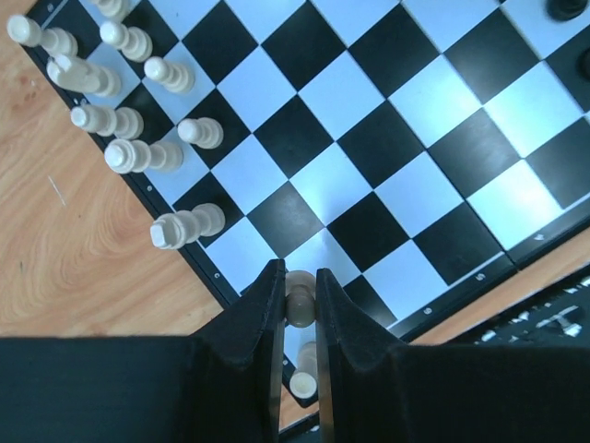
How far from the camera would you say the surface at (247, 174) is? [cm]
around 21.6 cm
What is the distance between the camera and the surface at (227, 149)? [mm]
around 217 mm
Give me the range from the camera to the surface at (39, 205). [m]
around 0.268 m
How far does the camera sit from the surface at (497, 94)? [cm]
around 18.4 cm
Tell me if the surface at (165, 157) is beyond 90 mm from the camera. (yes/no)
yes
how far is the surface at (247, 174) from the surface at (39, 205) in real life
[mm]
around 156 mm
